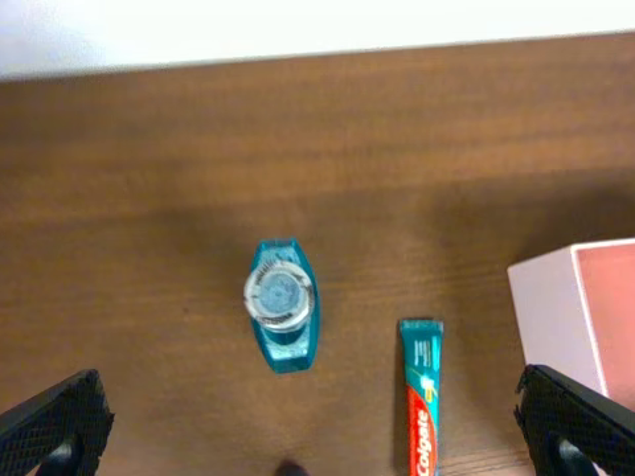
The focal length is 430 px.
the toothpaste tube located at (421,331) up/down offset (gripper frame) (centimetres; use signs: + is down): +15.4
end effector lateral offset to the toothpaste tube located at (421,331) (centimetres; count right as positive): +8.5
